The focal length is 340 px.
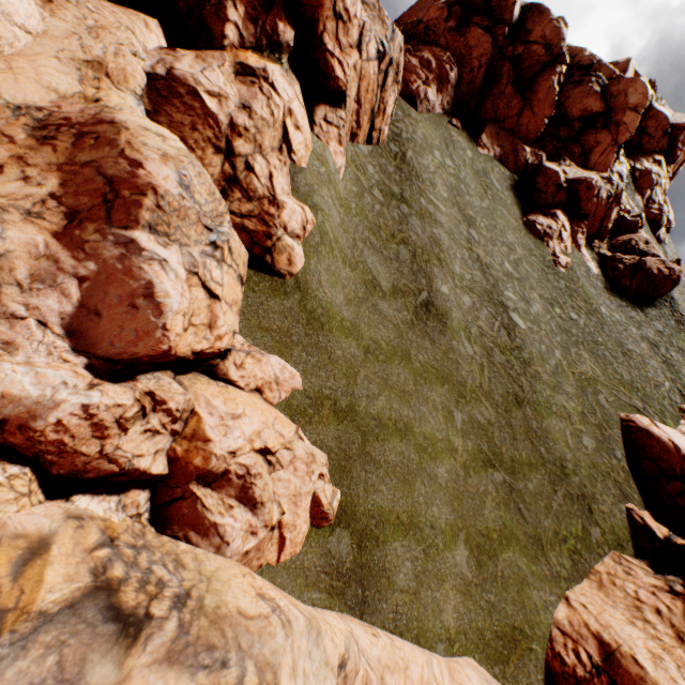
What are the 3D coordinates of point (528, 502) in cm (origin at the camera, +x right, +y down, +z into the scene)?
(913, 787, 1684)

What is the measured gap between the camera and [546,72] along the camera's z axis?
3281 centimetres

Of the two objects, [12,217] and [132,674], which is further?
[12,217]

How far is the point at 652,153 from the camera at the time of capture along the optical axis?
4869 centimetres

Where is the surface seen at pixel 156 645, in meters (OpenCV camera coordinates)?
(-3.04, 4.96, 5.60)

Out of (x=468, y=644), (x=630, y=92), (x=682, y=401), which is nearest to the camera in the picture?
(x=468, y=644)

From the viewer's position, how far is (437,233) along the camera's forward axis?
2166cm

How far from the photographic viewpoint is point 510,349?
2164 centimetres

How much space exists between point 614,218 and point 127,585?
49008 millimetres

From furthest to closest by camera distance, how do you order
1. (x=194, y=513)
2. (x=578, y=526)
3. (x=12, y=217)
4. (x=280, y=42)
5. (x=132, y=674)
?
(x=578, y=526) > (x=280, y=42) > (x=194, y=513) > (x=12, y=217) > (x=132, y=674)

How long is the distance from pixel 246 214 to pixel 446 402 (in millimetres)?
12436

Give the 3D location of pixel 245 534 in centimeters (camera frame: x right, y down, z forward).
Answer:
(-251, 498, 888)

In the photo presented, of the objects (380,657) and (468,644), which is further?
(468,644)

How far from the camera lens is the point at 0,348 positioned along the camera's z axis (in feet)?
20.5

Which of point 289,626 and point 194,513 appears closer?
point 289,626

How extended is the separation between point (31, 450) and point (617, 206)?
160 feet

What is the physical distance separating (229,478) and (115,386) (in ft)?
12.1

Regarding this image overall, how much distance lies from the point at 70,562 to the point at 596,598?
19822mm

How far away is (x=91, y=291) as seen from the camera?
279 inches

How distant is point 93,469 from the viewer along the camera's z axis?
275 inches

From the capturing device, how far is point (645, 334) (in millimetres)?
31422

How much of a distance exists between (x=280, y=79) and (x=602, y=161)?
4480 centimetres

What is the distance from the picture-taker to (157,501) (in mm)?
8367
